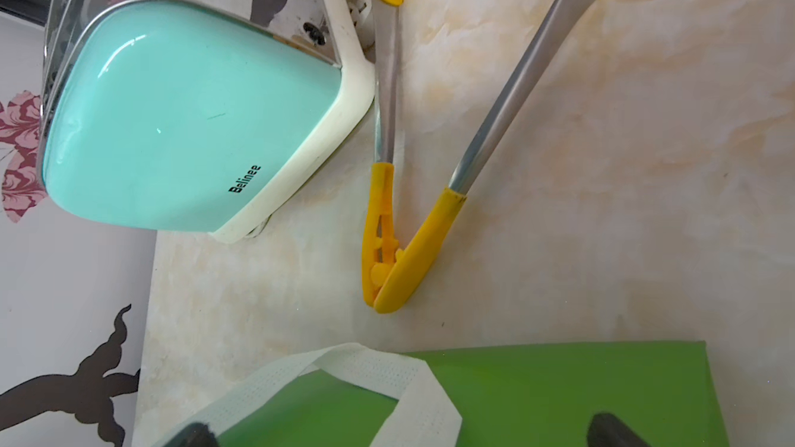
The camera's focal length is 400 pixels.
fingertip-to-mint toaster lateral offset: 13.0cm left
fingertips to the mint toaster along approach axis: 21.4cm
